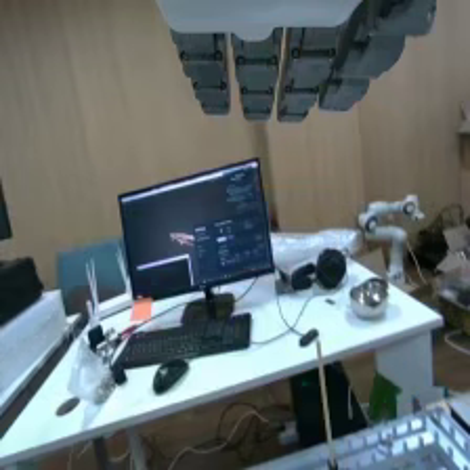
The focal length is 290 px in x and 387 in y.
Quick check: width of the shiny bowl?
Around 101 mm, I'd say.

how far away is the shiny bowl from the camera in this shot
That's 861 mm.

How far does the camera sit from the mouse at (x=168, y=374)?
It's about 783 mm away.

